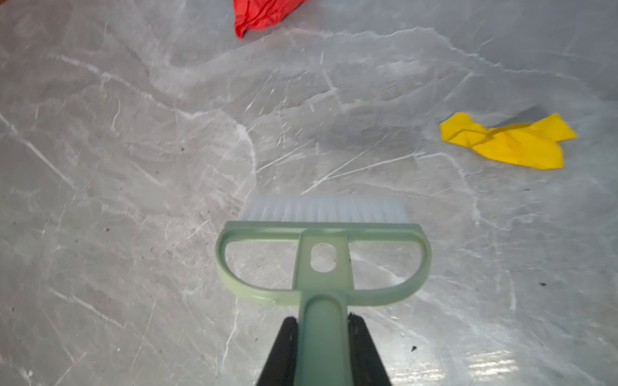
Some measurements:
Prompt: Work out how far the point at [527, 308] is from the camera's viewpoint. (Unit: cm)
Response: Estimated at 19.0 centimeters.

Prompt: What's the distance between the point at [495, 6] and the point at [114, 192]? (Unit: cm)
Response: Approximately 42.2 centimeters.

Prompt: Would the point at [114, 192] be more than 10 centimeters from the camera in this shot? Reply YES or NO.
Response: YES

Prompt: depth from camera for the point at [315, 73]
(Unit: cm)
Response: Looks like 25.4 centimeters.

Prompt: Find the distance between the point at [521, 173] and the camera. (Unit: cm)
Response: That's 19.5 centimeters.

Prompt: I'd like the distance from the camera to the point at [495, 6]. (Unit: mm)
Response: 207 millimeters.

